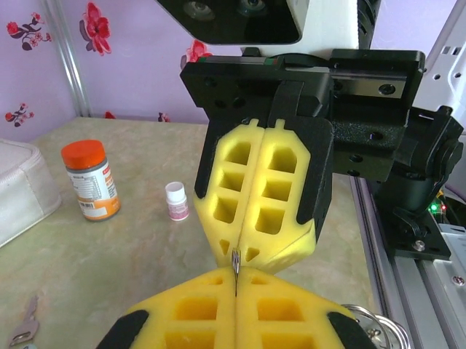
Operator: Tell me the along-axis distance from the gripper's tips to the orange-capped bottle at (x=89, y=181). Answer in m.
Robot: Roughly 0.25 m
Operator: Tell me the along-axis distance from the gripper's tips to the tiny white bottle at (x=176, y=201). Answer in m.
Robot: Roughly 0.26 m
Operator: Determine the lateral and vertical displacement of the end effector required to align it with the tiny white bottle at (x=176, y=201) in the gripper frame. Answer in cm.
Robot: Left: 8 cm, then down: 15 cm
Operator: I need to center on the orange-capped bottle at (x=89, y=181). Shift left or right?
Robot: Left
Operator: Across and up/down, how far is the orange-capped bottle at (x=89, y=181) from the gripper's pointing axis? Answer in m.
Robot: Left: 0.20 m, then down: 0.12 m
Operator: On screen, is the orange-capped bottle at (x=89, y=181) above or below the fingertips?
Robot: Above
